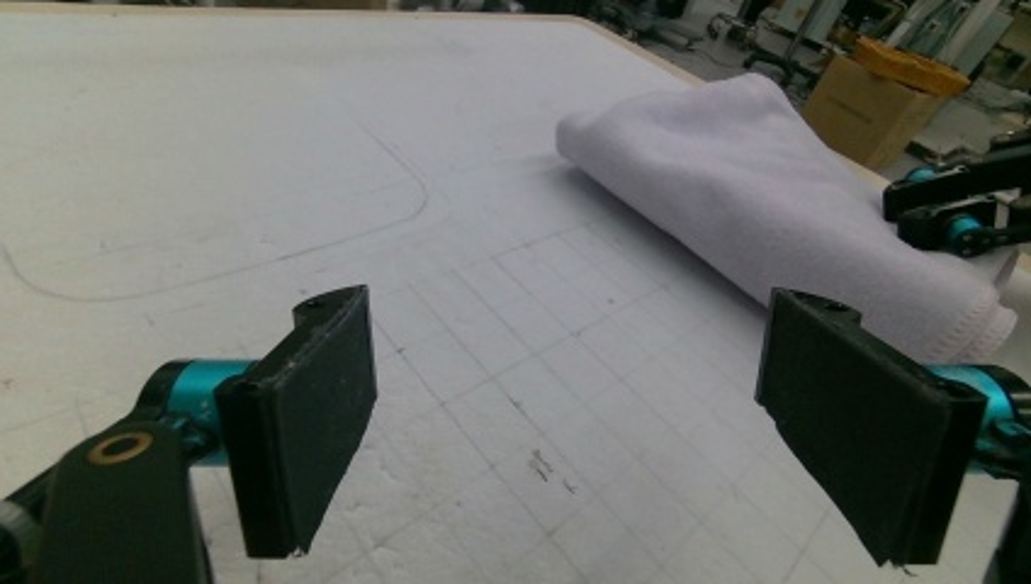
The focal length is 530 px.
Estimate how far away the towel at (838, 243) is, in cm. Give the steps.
True span ≈ 18.2 cm
Opposite edges: (634, 98), (990, 352)
Span in the image = √((990 - 634)² + (352 - 98)²) = 437 px
Depth = focal length · true span / span in the image = 530 · 18.2 / 437 = 22.1 cm
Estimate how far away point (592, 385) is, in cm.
17.5
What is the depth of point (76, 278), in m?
0.16
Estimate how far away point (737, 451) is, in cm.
16.9
